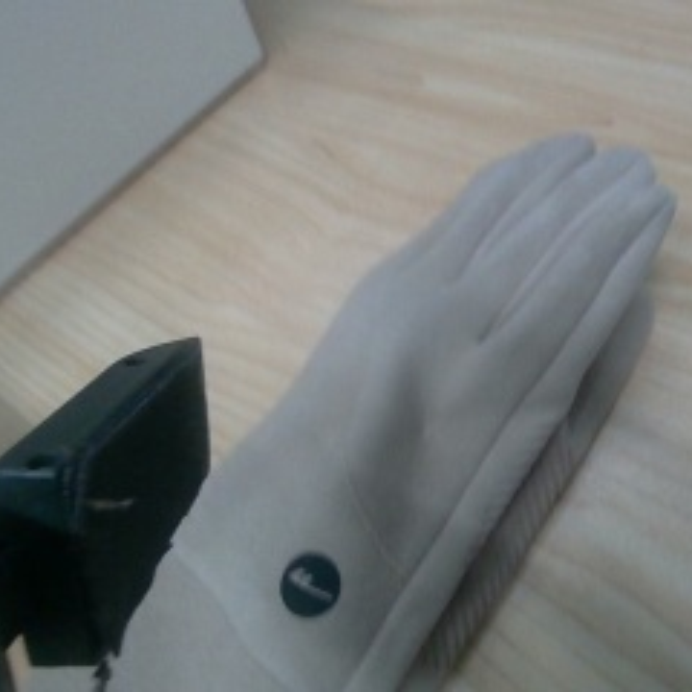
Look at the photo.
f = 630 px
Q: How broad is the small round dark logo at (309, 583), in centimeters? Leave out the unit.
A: 1.5
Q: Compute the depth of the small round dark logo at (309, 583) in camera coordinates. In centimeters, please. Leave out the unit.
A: 16.0
